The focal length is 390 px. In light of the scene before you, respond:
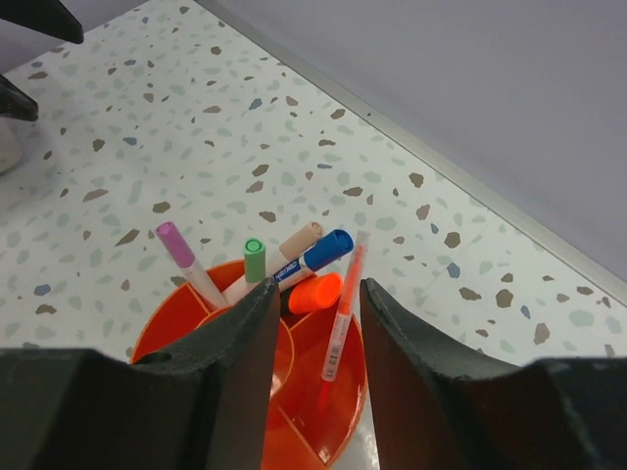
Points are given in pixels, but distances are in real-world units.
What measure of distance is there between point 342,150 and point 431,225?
13.1 cm

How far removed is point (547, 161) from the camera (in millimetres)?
358

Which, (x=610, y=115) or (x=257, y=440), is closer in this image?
(x=257, y=440)

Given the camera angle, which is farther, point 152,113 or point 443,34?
point 152,113

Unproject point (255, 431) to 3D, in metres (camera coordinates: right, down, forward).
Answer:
(-0.017, 0.050, 0.100)

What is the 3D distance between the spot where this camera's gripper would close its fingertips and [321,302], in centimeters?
9.0

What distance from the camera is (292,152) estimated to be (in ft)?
1.426

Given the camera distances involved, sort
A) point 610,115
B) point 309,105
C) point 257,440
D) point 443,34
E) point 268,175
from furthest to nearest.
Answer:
point 309,105
point 268,175
point 443,34
point 610,115
point 257,440

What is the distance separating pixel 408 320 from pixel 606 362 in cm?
6.8

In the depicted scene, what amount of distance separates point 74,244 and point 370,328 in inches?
15.04

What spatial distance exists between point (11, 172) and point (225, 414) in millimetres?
509

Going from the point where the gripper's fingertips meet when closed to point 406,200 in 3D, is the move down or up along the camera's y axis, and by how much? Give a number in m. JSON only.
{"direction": "up", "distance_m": 0.060}

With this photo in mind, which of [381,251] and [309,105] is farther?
[309,105]

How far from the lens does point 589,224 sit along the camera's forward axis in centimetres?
36.5

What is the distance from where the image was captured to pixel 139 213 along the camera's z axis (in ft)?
1.325

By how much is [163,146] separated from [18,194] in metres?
0.165

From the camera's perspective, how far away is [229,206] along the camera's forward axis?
40.4 centimetres

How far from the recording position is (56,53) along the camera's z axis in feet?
1.754

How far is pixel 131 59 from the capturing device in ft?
1.715

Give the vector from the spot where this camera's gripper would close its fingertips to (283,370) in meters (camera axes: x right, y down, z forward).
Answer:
(-0.020, 0.055, 0.067)

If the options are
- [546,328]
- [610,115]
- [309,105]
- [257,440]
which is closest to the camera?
[257,440]

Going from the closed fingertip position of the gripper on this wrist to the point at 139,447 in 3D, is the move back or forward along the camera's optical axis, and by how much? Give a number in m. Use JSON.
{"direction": "back", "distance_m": 0.103}

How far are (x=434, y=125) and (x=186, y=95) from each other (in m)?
0.307

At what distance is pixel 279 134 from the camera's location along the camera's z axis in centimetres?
44.7

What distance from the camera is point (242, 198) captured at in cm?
40.8

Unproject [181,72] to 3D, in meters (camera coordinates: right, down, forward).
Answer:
(-0.184, -0.222, 0.504)

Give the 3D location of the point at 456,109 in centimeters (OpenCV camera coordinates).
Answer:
(14.0, -13.7, 39.9)
